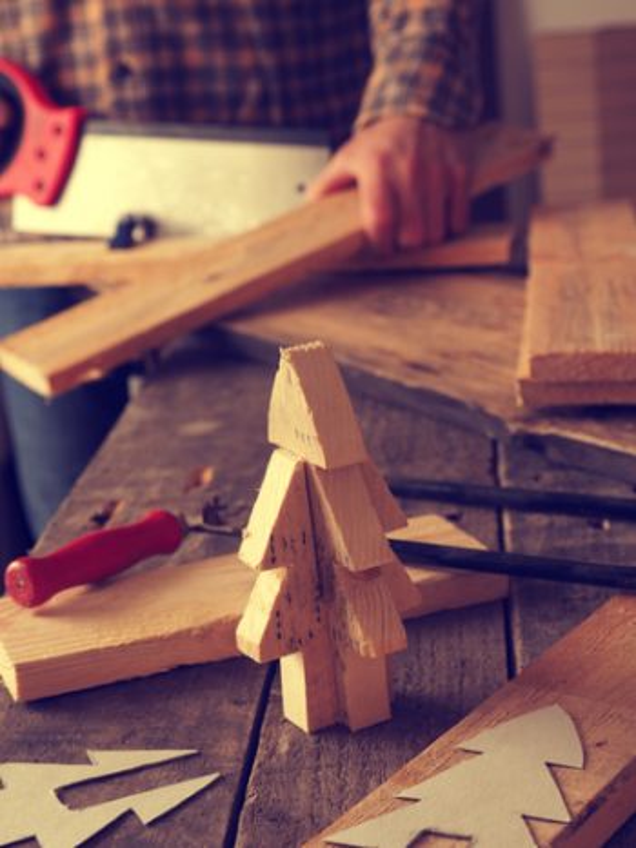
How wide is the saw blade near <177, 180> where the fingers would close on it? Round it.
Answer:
0.1 meters
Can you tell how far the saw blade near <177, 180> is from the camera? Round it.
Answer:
1.6 meters
